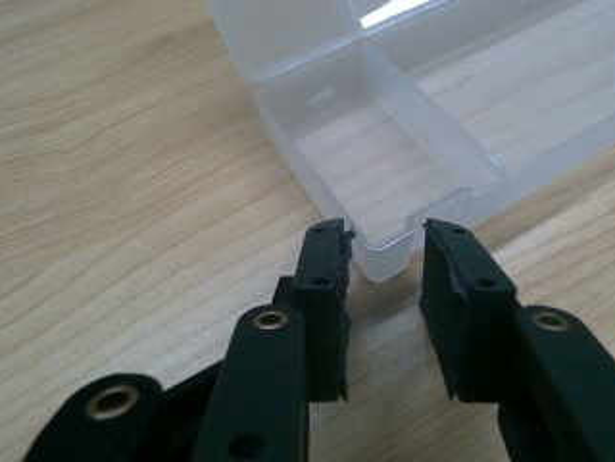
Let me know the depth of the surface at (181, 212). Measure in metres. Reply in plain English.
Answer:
About 0.136 m from the camera.
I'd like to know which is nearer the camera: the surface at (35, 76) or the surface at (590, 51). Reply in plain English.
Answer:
Closer: the surface at (590, 51)
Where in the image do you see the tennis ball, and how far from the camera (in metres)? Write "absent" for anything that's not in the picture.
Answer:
absent
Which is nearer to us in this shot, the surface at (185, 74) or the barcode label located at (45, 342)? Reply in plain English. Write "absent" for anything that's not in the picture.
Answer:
absent
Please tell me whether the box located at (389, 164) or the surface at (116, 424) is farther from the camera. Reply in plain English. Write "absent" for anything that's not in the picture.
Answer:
My answer is the box located at (389, 164).
